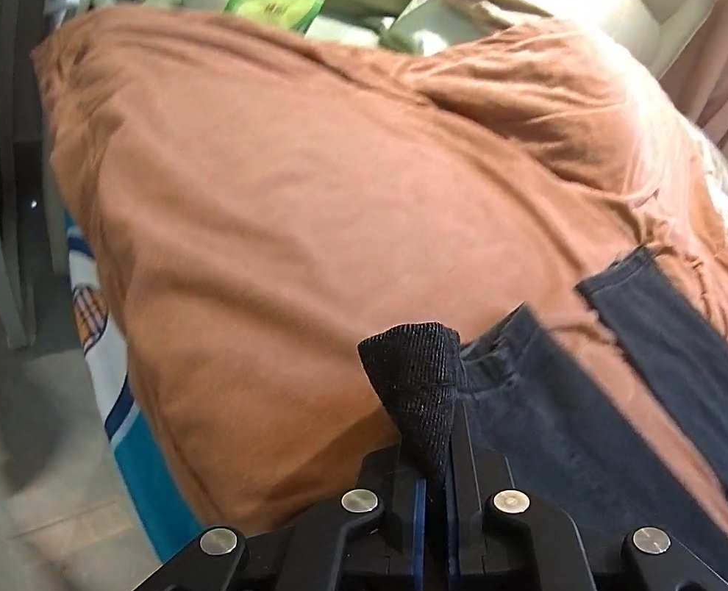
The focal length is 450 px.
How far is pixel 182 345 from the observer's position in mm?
167

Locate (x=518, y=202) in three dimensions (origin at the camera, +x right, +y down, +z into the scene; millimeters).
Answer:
(143, -88, 398)

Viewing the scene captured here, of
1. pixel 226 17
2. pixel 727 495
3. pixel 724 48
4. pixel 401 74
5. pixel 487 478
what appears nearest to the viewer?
pixel 487 478

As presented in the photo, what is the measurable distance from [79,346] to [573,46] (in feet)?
2.510

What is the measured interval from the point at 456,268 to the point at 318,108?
0.183 meters

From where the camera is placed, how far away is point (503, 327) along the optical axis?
0.258m

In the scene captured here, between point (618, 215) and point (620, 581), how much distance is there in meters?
0.506

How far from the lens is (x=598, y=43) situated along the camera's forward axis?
47.9 cm

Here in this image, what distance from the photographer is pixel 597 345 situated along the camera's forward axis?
0.984ft

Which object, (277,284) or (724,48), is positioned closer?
(277,284)

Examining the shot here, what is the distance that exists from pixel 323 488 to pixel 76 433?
50.5cm

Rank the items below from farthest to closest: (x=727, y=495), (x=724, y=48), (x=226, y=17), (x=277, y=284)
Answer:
(x=724, y=48), (x=226, y=17), (x=727, y=495), (x=277, y=284)

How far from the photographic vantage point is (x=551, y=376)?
0.242 metres

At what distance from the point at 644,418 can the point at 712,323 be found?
28.6 centimetres

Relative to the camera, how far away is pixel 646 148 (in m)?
0.506

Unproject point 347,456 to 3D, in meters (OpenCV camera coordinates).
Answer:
(-0.007, 0.061, 0.164)

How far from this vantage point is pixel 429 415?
0.103 m

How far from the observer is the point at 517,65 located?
448mm

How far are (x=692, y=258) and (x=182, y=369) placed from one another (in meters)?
0.637

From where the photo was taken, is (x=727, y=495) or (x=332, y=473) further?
(x=727, y=495)

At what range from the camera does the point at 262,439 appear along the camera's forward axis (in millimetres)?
157

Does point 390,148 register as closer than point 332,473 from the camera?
No

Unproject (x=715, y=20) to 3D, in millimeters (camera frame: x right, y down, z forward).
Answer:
(1137, -940, 950)
